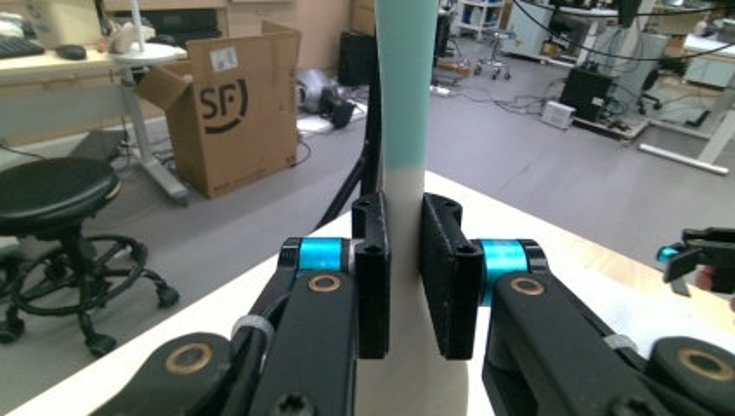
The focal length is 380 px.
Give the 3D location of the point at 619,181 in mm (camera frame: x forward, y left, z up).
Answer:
(2285, -1540, 166)

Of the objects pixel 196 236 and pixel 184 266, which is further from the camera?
pixel 196 236

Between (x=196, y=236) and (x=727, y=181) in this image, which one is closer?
(x=196, y=236)

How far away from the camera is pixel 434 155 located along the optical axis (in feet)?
7.79

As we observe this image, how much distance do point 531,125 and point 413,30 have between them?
126.16 inches

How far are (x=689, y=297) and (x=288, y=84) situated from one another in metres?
1.66

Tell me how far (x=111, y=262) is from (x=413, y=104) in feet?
4.97

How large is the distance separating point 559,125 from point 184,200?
2.75 meters

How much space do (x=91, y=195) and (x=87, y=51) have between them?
616mm

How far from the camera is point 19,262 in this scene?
1.25 m

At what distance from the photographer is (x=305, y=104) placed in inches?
100.78

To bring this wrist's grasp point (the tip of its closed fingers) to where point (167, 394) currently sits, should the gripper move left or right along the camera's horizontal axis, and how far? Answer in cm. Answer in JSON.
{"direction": "left", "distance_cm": 3.5}

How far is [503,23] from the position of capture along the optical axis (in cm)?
490.1

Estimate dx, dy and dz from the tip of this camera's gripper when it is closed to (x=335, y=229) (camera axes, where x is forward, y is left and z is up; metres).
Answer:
(0.469, 0.059, -0.026)

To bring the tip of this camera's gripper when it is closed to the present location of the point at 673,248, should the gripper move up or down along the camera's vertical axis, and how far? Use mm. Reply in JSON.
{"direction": "down", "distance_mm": 29}

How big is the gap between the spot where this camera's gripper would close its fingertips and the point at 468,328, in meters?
0.04

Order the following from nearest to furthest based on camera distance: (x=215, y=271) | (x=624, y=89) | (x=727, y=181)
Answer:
(x=215, y=271) → (x=727, y=181) → (x=624, y=89)

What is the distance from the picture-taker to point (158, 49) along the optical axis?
4.259ft

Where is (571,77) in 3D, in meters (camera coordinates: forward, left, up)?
(2.853, -1.552, 1.001)

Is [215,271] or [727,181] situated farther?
[727,181]

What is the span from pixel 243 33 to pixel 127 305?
211.2cm

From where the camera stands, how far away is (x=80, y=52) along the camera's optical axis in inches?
44.91

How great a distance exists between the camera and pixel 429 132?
2.67m

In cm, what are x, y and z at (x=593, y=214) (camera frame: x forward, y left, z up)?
(194.3, -117.3, -3.0)

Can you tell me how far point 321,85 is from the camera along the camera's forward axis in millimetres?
2556

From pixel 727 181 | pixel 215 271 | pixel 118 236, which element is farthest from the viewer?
pixel 727 181

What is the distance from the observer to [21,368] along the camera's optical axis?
39.22 inches
